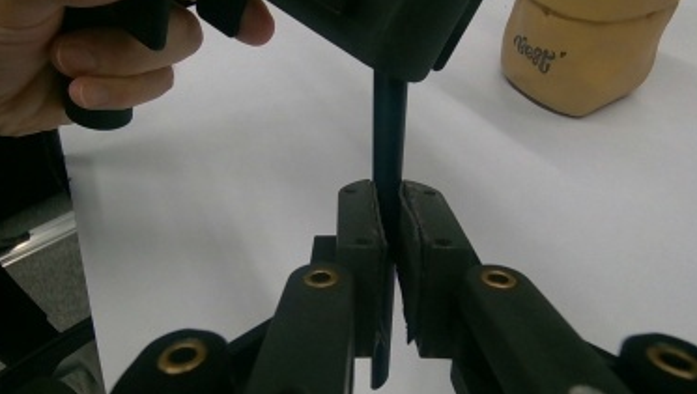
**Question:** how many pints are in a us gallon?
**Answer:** 8 pints

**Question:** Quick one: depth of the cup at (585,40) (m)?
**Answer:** Approx. 0.205 m

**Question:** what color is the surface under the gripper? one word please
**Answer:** white

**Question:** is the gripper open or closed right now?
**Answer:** mostly closed, around a dark rod

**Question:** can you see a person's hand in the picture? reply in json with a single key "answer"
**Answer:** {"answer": "yes"}

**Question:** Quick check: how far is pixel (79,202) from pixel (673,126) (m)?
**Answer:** Approx. 0.353 m

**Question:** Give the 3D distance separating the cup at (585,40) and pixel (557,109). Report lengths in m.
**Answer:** Approx. 0.043 m

